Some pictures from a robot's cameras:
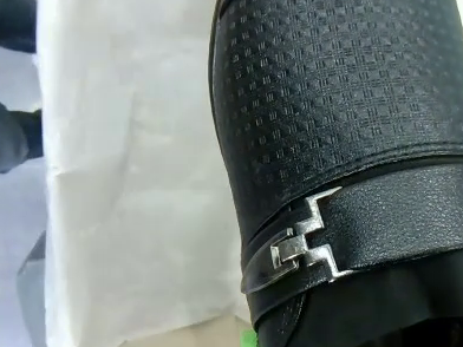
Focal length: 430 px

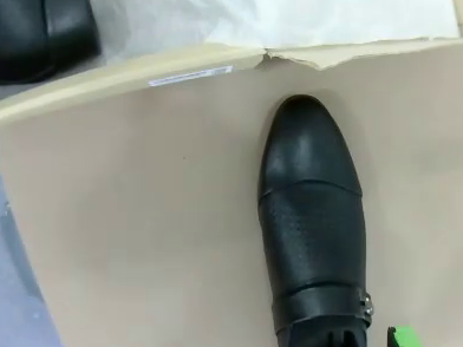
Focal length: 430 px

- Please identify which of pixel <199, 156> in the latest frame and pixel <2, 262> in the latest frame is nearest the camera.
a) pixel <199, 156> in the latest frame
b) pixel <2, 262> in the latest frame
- a
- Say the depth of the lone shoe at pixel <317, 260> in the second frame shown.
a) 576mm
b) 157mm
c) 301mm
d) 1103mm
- c
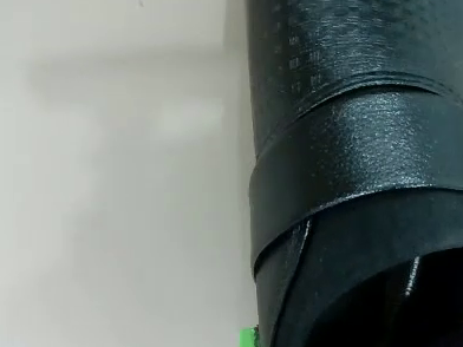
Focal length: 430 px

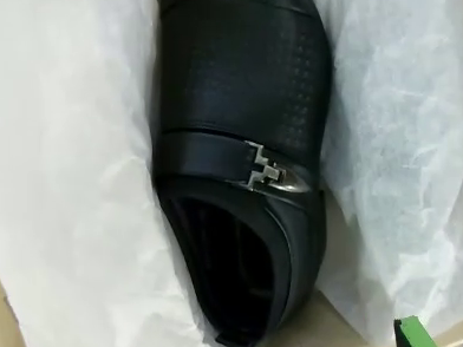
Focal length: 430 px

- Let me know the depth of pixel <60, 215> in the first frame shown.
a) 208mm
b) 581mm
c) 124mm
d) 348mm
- a
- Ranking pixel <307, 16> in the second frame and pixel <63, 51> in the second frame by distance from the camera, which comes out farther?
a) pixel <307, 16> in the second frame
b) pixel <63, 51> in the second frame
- b
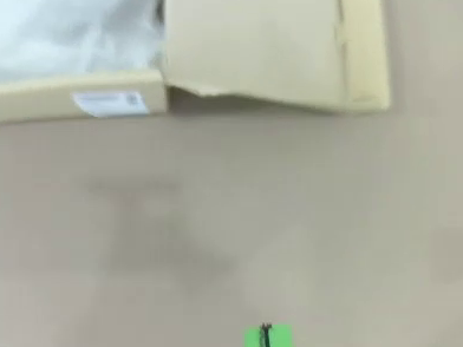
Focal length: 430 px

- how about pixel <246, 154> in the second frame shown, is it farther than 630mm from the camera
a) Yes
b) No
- b
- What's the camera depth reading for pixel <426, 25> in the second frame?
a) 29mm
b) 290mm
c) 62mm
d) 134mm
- b
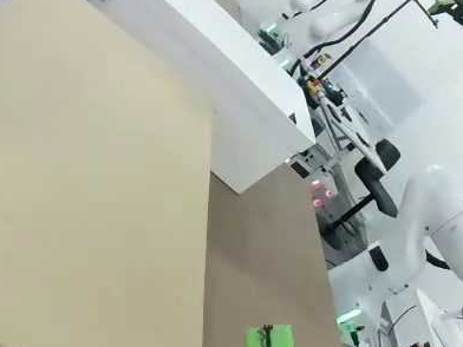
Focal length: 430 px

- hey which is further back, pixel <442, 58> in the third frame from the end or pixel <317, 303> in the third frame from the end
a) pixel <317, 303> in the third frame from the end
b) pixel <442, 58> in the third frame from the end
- a
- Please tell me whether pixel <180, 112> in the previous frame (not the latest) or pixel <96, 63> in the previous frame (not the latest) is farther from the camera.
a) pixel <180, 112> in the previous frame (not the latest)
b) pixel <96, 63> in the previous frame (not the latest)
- a
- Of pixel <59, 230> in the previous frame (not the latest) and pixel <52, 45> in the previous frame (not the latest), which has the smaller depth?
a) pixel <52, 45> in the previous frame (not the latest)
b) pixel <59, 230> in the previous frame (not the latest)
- a
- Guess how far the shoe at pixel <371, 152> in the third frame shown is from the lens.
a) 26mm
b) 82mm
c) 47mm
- b
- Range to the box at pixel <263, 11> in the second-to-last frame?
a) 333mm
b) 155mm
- a
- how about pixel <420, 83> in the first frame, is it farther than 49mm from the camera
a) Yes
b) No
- a
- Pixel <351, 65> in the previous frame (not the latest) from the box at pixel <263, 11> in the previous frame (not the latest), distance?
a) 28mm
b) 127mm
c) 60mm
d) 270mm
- b
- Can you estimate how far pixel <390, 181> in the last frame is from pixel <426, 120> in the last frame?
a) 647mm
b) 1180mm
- a
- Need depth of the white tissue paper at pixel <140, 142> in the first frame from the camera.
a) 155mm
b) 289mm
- b
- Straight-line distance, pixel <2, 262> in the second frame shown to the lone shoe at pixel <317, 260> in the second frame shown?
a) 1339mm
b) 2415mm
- a
